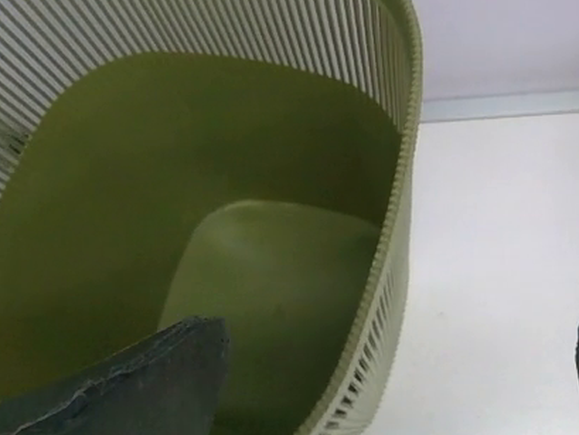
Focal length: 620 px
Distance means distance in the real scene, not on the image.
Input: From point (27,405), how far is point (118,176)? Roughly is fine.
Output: approx. 383 mm
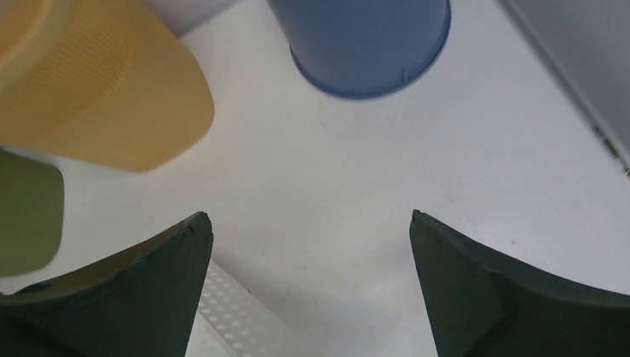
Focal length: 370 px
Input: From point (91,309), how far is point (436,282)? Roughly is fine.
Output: approx. 98 mm
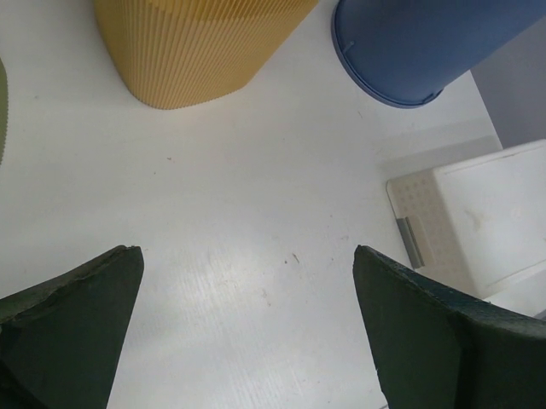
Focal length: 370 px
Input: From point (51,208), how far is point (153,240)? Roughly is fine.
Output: approx. 123 mm
